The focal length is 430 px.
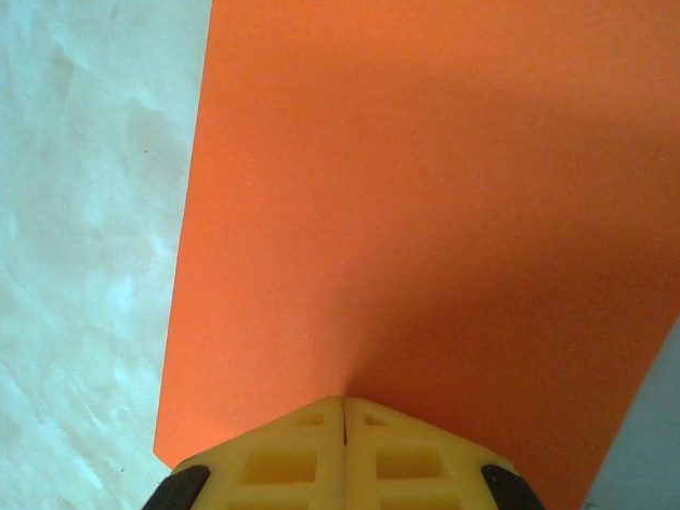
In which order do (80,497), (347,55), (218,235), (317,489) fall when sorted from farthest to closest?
(80,497) > (218,235) > (347,55) > (317,489)

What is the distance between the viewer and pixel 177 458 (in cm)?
12.2

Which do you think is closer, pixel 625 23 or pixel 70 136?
pixel 625 23

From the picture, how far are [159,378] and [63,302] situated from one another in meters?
0.045

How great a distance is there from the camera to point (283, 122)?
89mm

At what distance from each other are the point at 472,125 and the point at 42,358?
15.7 centimetres

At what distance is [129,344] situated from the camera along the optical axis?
0.124m

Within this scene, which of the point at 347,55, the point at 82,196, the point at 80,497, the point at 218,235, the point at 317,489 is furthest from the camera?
the point at 80,497

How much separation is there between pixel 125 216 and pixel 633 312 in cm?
11.8

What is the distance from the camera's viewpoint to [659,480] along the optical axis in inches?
2.68

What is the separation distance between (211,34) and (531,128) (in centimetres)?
7.1

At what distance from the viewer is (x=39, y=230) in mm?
136

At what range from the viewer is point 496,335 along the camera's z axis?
0.249 feet

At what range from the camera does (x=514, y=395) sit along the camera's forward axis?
0.076 metres

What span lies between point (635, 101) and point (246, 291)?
0.082 metres

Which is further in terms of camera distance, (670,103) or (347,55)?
(347,55)

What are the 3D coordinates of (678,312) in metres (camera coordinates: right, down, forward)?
(0.051, 0.009, 0.064)

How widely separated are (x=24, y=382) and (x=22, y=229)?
0.190 ft

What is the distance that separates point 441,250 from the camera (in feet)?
0.257

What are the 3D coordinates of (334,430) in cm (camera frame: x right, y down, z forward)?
(-0.1, 3.1, 7.5)

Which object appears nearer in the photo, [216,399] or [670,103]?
[670,103]

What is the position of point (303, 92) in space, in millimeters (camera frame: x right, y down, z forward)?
(-7, -33, 86)

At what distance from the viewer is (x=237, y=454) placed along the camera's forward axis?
0.067 metres
